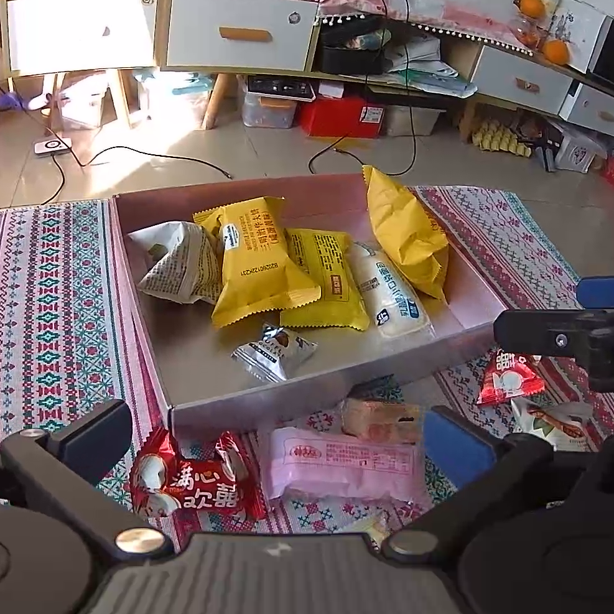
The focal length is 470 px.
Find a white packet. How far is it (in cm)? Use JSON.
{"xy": [186, 274], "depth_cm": 30.5}
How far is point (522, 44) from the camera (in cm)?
118.3
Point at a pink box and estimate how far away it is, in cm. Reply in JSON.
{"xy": [197, 353], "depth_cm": 30.2}
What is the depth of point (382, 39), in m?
1.064
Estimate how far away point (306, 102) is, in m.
1.243
